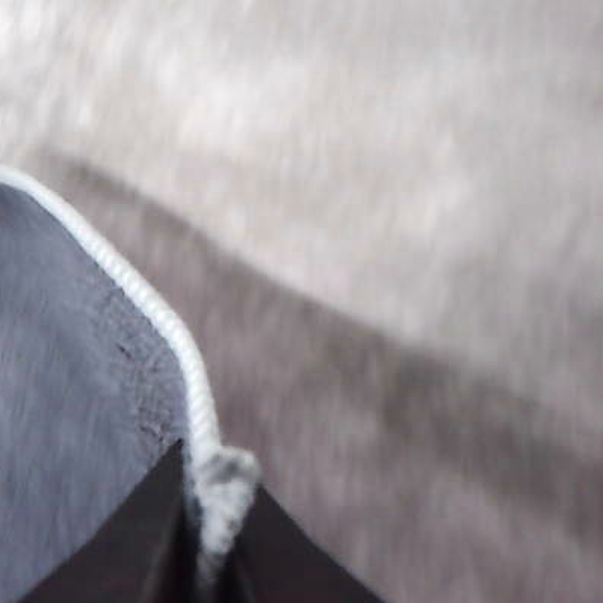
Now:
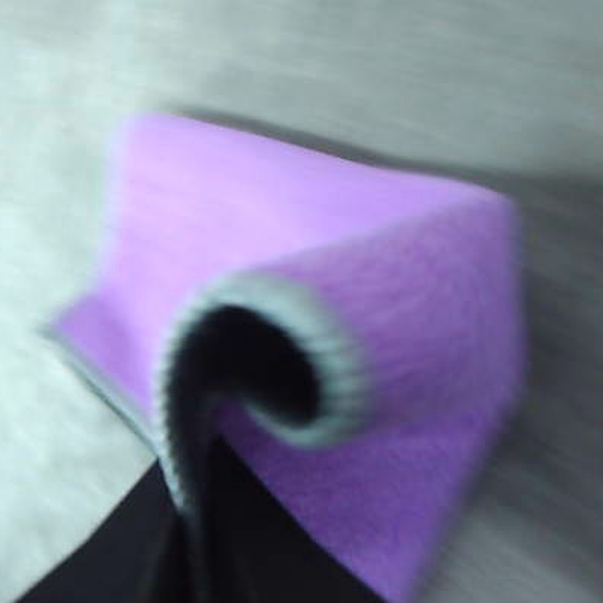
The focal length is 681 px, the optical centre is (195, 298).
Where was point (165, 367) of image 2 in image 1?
moved
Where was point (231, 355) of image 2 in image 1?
moved
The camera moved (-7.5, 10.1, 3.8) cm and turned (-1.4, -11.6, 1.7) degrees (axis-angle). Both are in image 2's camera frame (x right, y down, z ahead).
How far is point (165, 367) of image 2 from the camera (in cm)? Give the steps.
Match in image 1: it moved, so can't triangulate
Estimated depth ≈ 9.6 cm
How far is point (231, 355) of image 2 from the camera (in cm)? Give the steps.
Match in image 1: it moved, so can't triangulate
Estimated depth ≈ 10.8 cm
